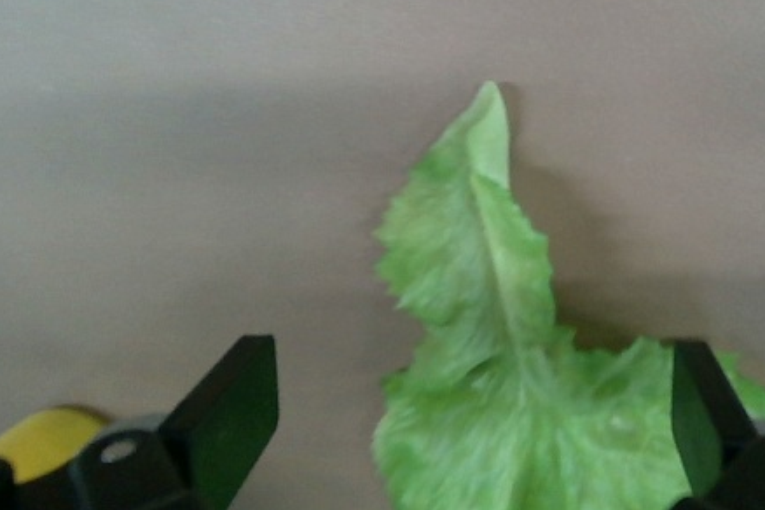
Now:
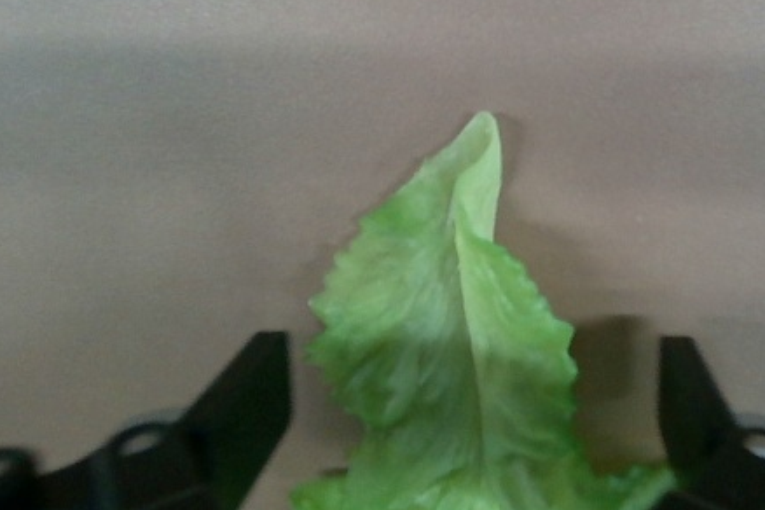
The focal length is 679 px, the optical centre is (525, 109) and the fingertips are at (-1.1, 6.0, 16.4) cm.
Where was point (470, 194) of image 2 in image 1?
[481, 145]
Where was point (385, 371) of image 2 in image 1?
[435, 282]
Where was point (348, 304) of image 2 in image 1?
[403, 233]
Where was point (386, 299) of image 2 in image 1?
[431, 229]
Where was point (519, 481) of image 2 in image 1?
[538, 360]
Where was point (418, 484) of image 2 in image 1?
[468, 368]
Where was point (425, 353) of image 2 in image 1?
[463, 268]
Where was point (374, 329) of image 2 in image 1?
[424, 251]
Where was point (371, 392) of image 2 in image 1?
[426, 299]
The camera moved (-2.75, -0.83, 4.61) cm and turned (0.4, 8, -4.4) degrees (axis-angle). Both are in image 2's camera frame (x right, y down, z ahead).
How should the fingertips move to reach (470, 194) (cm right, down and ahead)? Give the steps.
Match in image 1: (481, 145)
Lens distortion: small
Corrected for the turn = (481, 145) rotated by (-0.4, -8, 4.4) degrees = (381, 143)
Parallax in x = 381 - 470 = -89 px
Pixels from centre = 381 - 525 = -144 px
Depth = (focal length * move right - pixels from centre * move ahead) / parallax = (679 * (-2.75) - (-144) * 4.61) / (-89) = (-1867.25 - (-663.84)) / (-89) = -1203.41 / (-89) = 13.5 cm
Right of the camera = (x - centre x) * depth / focal length = (470 - 525) * 13.5 / 679 = -1.1 cm
Down from the camera = (y - centre y) * depth / focal length = (194 - 109) * 13.5 / 679 = 1.7 cm
Offset = (right, down, depth) - fingertips = (-1.1, 1.7, 13.5) - (-1.1, 6.0, 16.4) = (0.0, -4.3, -2.9) cm
If I closed now, would that point be between the fingertips? no
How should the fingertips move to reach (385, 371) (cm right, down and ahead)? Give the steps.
Match in image 1: (435, 282)
Lens distortion: small
Corrected for the turn = (435, 282) rotated by (-0.4, -8, 4.4) degrees = (322, 281)
Parallax in y = 281 - 371 = -90 px
Pixels from centre = 281 - 109 = 172 px
Depth = (focal length * move down - pixels from centre * move ahead) / parallax = (679 * (-0.83) - 172 * 4.61) / (-90) = (-563.57 - 792.92) / (-90) = -1356.49 / (-90) = 15.1 cm
Right of the camera = (x - centre x) * depth / focal length = (385 - 525) * 15.1 / 679 = -3.1 cm
Down from the camera = (y - centre y) * depth / focal length = (371 - 109) * 15.1 / 679 = 5.8 cm
Offset = (right, down, depth) - fingertips = (-3.1, 5.8, 15.1) - (-1.1, 6.0, 16.4) = (-2.0, -0.2, -1.3) cm
If I closed now, would that point be between the fingertips? maybe
